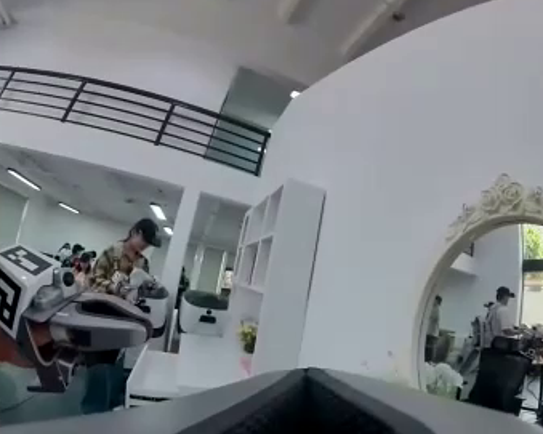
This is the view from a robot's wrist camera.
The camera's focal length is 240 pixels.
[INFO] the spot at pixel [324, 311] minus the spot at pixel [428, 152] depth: 350 millimeters.
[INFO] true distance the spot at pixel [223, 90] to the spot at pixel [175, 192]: 1958 millimeters.
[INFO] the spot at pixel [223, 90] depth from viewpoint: 4102 millimeters.
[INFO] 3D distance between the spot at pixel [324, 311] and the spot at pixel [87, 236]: 5559 millimeters.
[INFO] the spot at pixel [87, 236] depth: 4689 millimeters.
